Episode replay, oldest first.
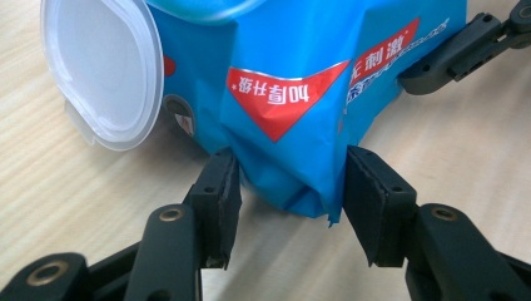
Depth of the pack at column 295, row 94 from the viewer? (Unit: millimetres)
72 mm
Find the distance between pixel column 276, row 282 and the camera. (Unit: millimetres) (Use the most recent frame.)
116 mm
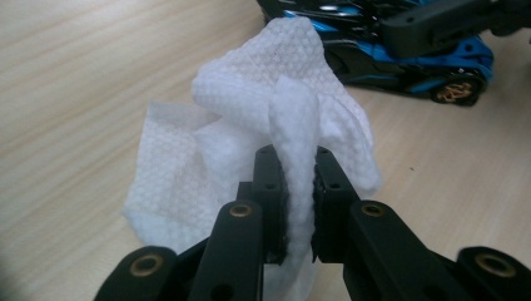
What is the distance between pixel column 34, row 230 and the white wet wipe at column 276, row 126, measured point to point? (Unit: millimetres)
101 mm
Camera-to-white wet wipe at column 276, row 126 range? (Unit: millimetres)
89 mm
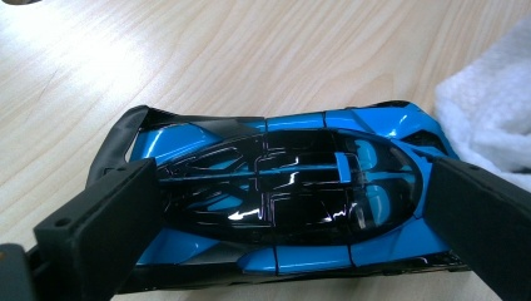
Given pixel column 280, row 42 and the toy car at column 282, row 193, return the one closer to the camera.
the toy car at column 282, row 193
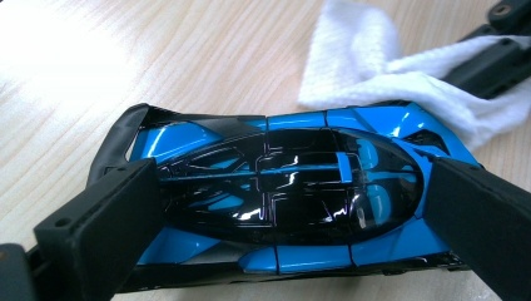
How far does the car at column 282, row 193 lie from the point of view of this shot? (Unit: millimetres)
84 mm
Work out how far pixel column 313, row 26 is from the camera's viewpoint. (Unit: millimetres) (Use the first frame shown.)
69 mm
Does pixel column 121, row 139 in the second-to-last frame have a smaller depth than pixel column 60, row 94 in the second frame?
yes
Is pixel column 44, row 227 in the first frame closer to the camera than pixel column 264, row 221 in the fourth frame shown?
no
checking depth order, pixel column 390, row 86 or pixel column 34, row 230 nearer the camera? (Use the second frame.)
pixel column 34, row 230
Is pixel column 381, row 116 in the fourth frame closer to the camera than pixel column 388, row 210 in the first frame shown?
no
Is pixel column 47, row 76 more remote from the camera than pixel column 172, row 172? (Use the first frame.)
yes
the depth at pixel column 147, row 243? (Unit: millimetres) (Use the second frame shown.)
89 mm
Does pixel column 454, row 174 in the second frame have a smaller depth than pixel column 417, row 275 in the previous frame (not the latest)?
no
